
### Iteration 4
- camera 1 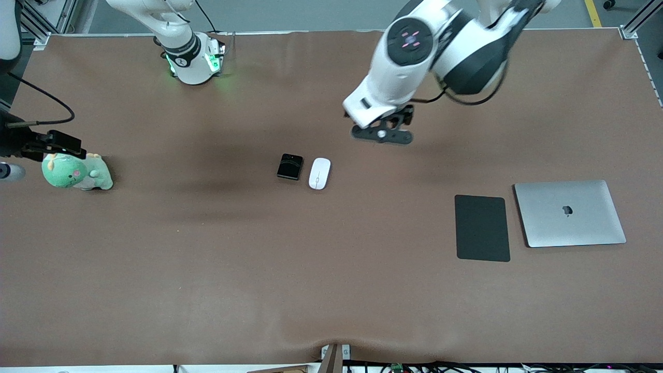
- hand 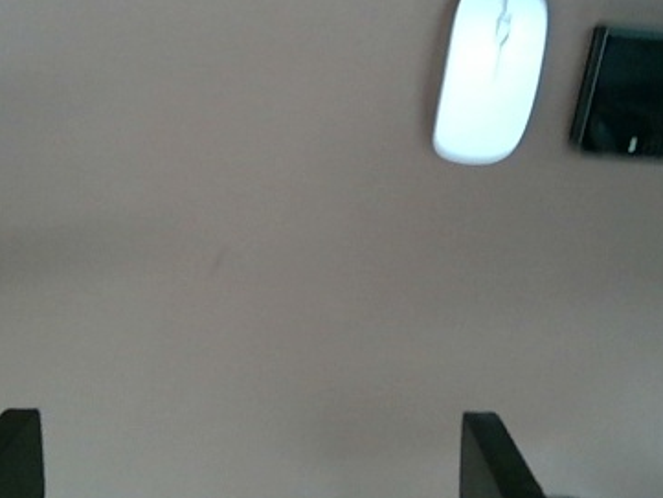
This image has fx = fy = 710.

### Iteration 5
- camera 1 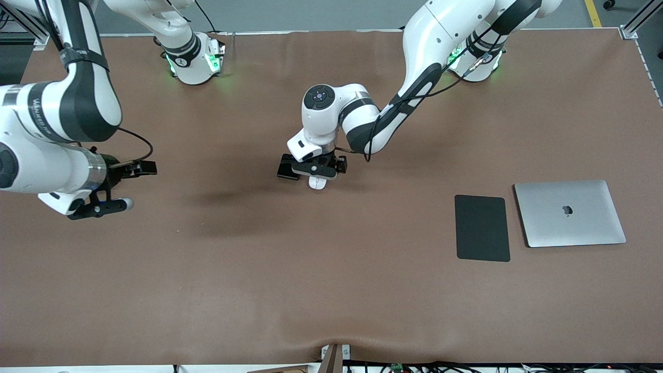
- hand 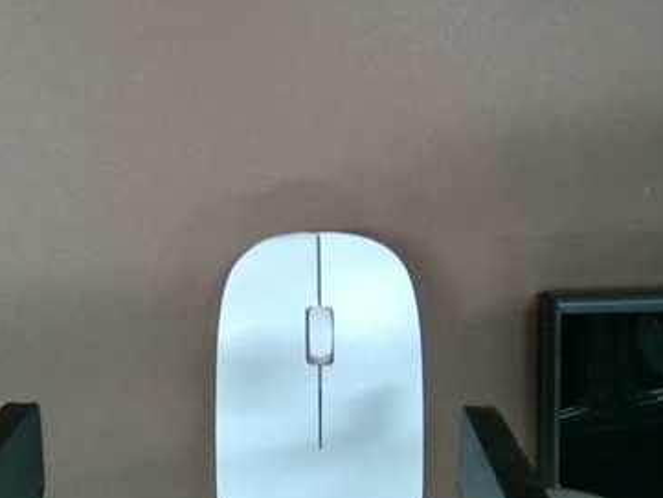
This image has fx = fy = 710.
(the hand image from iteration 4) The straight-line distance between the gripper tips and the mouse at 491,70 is 0.32 m.
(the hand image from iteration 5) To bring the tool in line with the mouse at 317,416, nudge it right.
